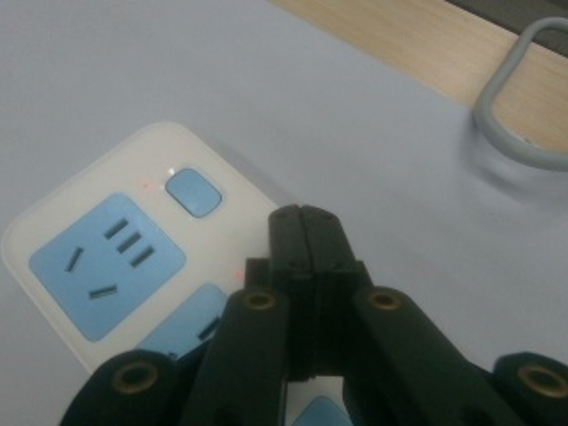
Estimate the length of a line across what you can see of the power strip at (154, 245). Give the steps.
True size ≈ 6.9 cm
Edges: (50, 324), (243, 179)
Apparent size = sqrt((243 - 50)^2 + (324 - 179)^2) = 241 px
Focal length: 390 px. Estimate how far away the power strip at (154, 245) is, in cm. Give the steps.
Distance = focal length * true size / apparent size = 390 * 6.9 / 241 = 11.2 cm
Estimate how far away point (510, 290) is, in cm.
14.3
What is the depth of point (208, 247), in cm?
11.5
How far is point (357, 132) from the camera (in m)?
0.17
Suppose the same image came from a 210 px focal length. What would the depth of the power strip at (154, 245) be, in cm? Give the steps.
Distance = focal length * true size / apparent size = 210 * 6.9 / 241 = 6.0 cm
